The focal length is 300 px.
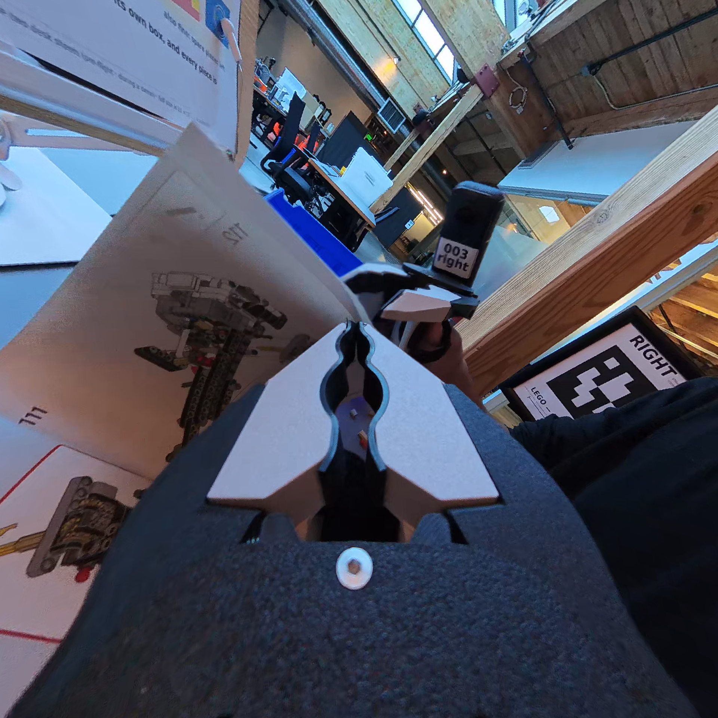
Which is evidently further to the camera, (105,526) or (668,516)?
(668,516)

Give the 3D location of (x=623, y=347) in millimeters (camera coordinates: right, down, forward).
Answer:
(544, -23, 619)

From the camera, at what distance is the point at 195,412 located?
15.9 centimetres

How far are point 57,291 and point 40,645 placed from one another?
0.457 feet

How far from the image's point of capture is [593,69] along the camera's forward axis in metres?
3.24

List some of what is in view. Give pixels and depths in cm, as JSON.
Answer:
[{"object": "raised page", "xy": [186, 279], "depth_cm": 11.4}]

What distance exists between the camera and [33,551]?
117 mm

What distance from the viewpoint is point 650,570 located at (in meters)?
0.29

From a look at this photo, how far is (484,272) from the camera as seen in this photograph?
413.9cm

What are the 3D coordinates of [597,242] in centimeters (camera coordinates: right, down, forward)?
(58.3, -28.5, 73.6)

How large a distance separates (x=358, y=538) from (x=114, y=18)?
0.36 meters

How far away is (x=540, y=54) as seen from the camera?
12.286 ft

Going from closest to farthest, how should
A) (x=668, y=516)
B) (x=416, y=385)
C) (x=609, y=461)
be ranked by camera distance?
(x=416, y=385) → (x=668, y=516) → (x=609, y=461)

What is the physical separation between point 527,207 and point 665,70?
1705 millimetres

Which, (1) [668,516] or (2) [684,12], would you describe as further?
(2) [684,12]

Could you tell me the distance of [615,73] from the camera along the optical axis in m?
3.16

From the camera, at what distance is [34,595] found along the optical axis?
112 mm

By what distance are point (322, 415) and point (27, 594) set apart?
0.14m
